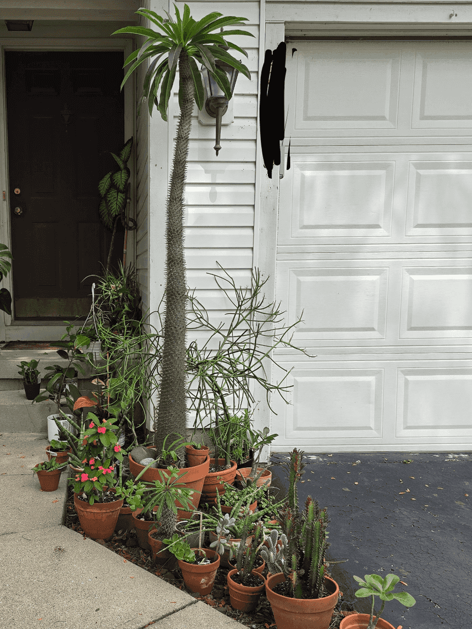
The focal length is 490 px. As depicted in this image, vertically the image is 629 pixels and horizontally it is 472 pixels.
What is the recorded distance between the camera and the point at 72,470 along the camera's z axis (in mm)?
2355

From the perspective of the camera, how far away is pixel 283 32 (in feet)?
8.79

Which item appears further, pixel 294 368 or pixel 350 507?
pixel 294 368

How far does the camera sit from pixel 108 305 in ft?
11.2

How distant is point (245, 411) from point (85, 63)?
317 cm

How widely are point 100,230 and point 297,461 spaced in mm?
3100

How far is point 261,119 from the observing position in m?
2.69

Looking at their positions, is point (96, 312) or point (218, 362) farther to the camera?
point (96, 312)

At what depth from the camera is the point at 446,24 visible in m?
2.71

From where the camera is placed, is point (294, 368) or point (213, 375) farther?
point (294, 368)

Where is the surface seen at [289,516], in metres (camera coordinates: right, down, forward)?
(0.17, 0.63, 1.54)

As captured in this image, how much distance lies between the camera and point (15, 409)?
2.99 m

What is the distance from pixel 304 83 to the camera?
9.30 feet

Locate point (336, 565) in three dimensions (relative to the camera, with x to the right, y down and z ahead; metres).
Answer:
(0.39, 0.97, 1.90)

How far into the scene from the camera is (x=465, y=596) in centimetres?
173

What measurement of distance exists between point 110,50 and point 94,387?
104 inches

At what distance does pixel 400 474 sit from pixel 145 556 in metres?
1.52

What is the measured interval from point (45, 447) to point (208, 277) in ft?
4.31

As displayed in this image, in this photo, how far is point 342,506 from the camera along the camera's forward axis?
236 cm

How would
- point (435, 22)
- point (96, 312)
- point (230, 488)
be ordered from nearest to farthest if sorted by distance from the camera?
1. point (230, 488)
2. point (435, 22)
3. point (96, 312)

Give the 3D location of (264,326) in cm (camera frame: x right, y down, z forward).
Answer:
(16, 7, 281)

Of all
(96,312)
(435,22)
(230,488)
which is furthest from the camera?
(96,312)

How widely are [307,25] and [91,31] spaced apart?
1.96m
